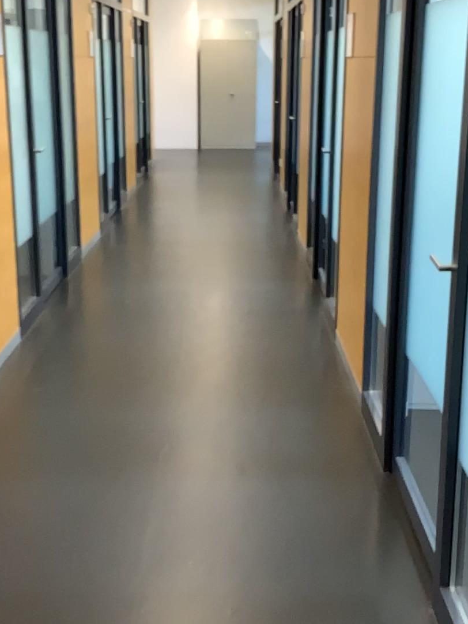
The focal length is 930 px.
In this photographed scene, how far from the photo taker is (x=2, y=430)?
398cm

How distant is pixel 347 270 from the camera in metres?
4.46

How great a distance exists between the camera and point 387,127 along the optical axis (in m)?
3.82

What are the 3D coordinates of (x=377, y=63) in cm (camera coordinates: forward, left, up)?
(384, -60, 104)

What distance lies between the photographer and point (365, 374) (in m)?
4.19

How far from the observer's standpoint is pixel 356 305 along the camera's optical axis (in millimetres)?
4301

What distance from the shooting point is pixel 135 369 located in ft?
15.6

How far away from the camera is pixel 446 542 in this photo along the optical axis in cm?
256

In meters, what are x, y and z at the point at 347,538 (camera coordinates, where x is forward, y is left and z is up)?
(3.13, -0.38, -0.76)

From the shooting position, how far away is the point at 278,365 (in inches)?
190

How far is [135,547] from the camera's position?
3.05 meters
